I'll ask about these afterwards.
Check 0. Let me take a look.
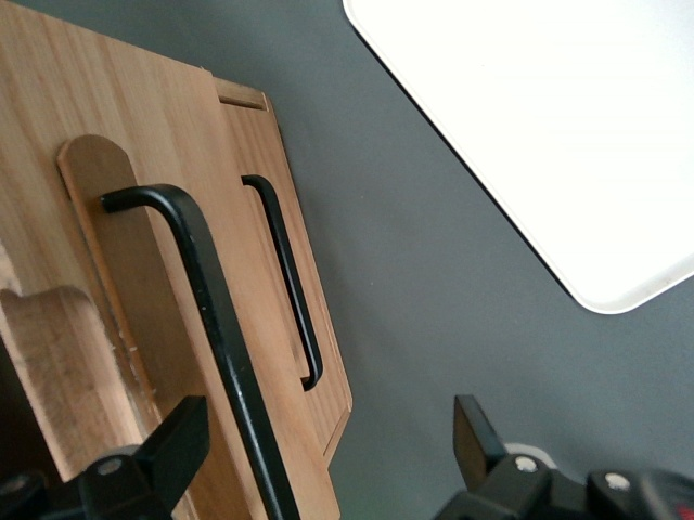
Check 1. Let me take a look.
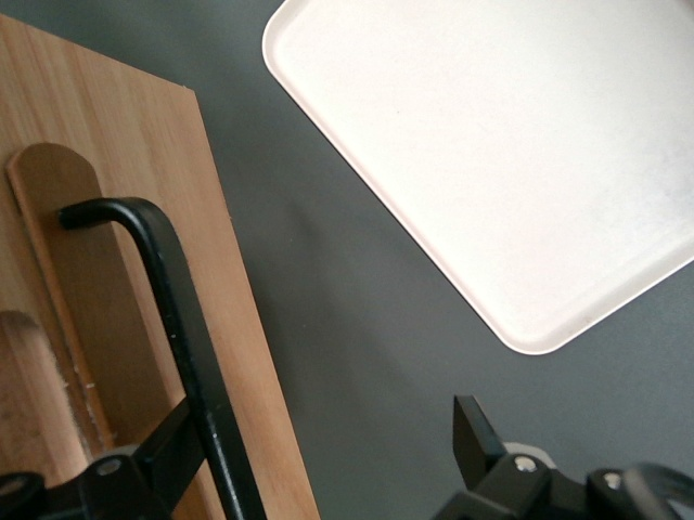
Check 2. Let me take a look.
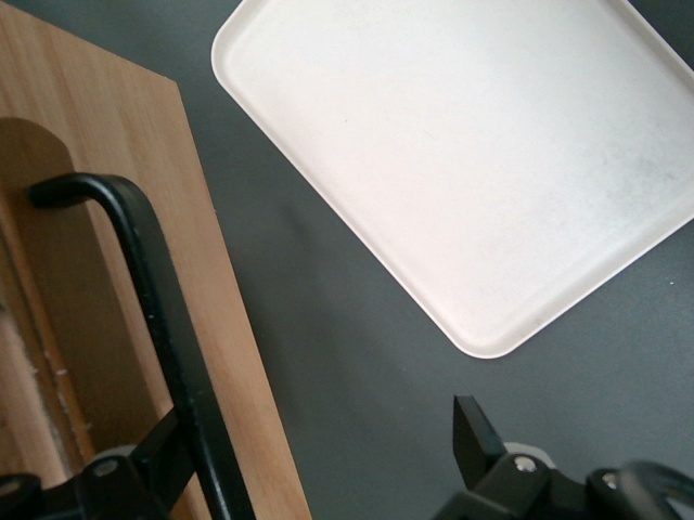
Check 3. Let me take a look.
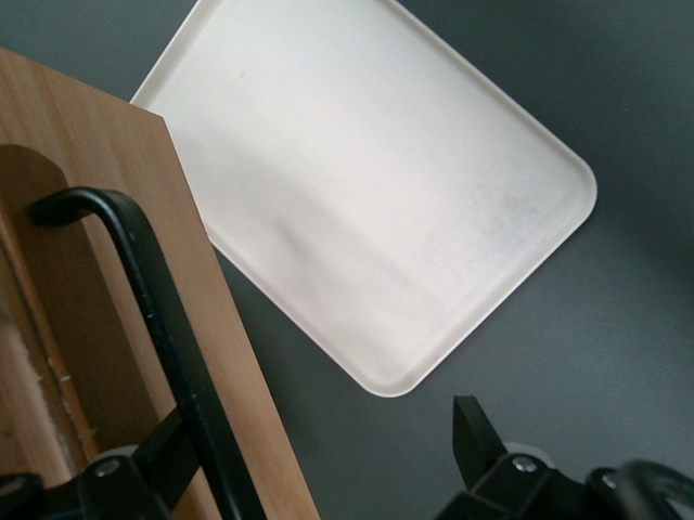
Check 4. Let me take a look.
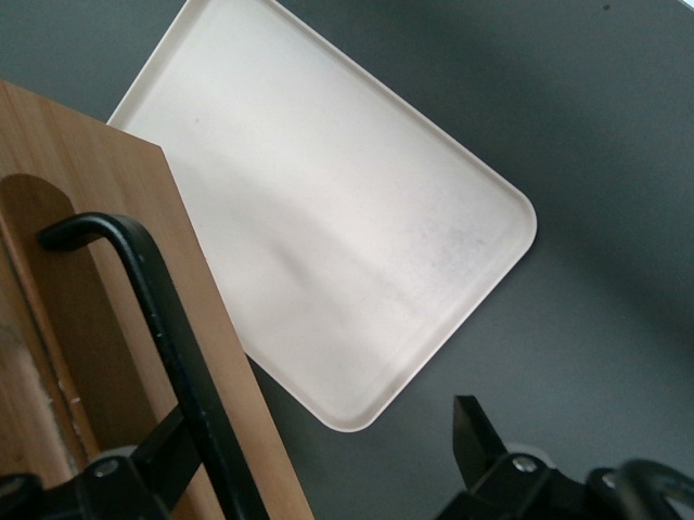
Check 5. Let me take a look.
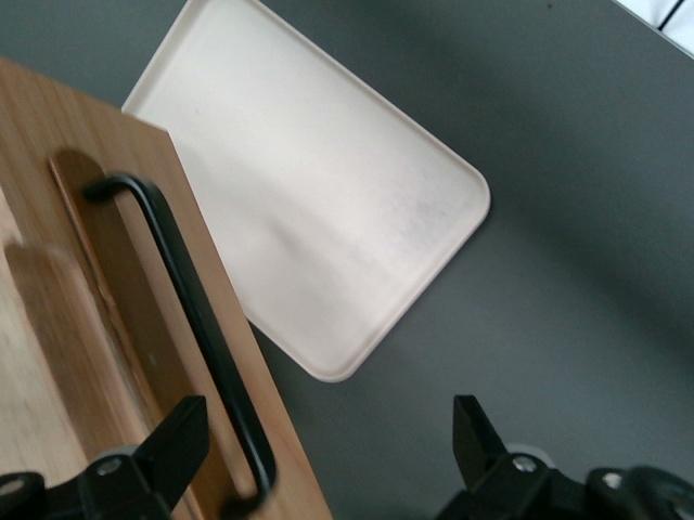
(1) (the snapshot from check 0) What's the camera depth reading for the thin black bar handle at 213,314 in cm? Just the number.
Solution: 15.8
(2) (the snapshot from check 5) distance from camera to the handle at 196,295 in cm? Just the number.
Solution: 18.8
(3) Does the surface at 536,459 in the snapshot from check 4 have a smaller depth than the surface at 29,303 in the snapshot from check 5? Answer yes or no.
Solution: yes
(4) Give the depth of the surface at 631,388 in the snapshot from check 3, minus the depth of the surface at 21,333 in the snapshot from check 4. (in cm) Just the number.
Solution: 23.4
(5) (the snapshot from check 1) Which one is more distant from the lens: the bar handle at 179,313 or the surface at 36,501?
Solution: bar handle at 179,313
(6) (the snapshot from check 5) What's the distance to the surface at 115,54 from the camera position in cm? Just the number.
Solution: 47.0
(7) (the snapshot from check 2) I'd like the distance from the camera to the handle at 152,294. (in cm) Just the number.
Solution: 11.9
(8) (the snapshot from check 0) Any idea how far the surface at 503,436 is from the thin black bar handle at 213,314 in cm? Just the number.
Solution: 39.0
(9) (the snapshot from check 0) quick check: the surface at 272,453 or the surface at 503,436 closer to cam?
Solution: surface at 272,453
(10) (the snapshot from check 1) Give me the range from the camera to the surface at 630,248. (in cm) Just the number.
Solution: 34.2
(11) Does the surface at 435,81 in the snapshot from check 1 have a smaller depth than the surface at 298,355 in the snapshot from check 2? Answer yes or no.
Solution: yes
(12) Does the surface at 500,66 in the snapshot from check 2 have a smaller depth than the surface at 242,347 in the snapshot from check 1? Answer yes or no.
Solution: no
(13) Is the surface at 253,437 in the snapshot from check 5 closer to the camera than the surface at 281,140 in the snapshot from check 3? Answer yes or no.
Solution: yes
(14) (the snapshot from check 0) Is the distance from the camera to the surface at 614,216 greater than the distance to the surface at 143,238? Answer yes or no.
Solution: yes
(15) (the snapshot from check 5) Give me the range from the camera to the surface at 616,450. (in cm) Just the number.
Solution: 40.3
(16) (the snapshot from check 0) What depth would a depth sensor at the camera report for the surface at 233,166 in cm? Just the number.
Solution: 27.2
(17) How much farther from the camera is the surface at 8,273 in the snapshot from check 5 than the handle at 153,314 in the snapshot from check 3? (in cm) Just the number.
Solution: 3.5
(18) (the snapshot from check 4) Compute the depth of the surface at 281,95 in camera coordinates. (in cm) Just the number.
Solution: 38.4
